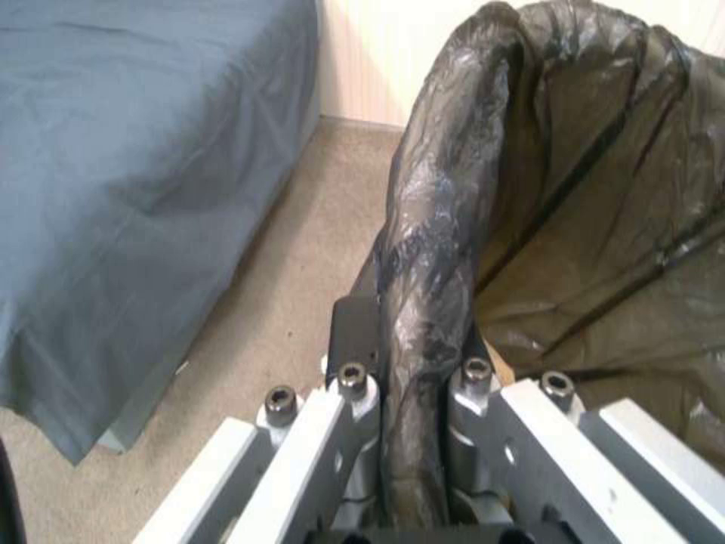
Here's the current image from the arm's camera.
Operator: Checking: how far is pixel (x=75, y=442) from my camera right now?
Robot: 38.6 centimeters
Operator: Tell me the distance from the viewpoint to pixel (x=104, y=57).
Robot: 52.4 centimeters
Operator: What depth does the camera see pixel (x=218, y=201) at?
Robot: 51.6 centimeters
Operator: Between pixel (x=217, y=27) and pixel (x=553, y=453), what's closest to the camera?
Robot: pixel (x=553, y=453)
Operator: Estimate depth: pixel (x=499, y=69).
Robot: 14.3 centimeters
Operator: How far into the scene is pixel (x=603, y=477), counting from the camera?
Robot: 6.7 centimeters
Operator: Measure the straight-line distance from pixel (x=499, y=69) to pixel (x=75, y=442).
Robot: 46.9 centimeters
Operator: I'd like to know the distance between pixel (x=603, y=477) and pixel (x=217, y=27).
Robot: 67.6 centimeters
